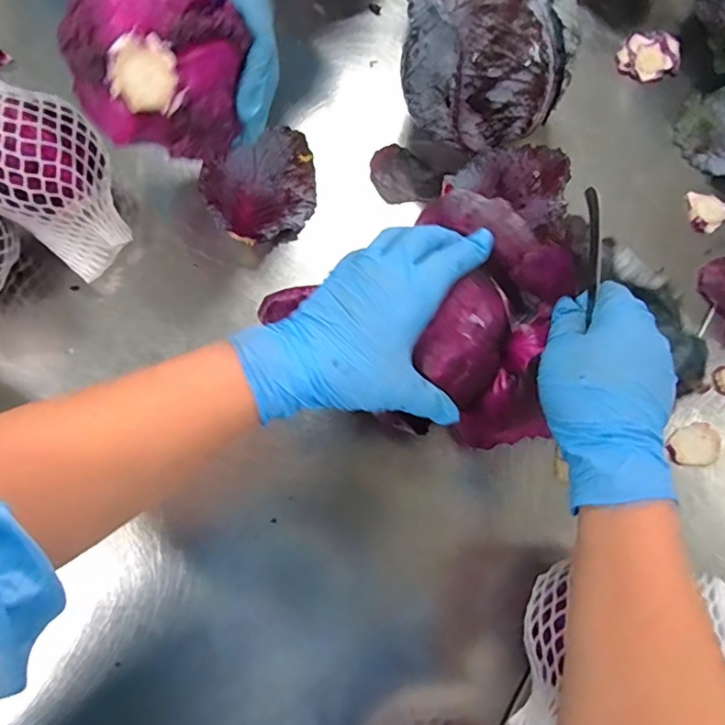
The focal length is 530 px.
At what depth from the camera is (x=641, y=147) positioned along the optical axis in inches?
21.30

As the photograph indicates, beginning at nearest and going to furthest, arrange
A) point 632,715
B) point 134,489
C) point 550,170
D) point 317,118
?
point 632,715 < point 134,489 < point 550,170 < point 317,118

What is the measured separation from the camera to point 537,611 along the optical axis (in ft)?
1.220

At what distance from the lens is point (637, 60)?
553mm

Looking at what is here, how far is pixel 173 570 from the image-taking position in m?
0.439

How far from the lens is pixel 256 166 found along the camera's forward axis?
1.636 ft

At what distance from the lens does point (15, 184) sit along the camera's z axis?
0.418m

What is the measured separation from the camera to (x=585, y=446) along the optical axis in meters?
0.304

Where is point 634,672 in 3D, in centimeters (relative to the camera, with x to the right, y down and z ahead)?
(12.6, 14.3, 24.5)

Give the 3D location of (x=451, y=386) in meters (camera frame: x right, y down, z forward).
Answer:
(0.062, 0.017, 0.367)

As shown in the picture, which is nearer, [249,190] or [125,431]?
[125,431]

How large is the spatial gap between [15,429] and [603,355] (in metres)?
0.330

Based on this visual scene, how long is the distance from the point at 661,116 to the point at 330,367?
0.478 metres

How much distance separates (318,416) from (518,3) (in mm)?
357

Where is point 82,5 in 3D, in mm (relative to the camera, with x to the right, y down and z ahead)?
(-182, -232, 344)

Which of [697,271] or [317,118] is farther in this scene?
[317,118]

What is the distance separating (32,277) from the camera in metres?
0.504

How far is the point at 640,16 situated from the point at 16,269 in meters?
0.707

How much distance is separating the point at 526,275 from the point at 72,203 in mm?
376

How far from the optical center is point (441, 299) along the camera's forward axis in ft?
1.124

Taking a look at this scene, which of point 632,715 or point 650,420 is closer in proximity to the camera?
point 632,715

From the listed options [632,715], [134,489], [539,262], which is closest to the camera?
[632,715]

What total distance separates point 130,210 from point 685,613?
0.549m
